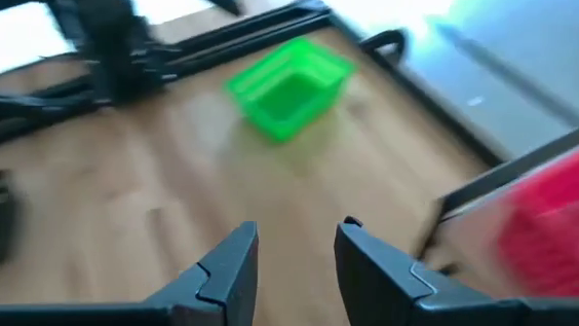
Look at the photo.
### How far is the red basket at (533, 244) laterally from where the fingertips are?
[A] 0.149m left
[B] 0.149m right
B

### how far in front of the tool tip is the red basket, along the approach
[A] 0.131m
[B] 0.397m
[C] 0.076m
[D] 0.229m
C

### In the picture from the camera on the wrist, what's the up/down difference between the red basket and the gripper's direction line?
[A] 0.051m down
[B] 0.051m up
A

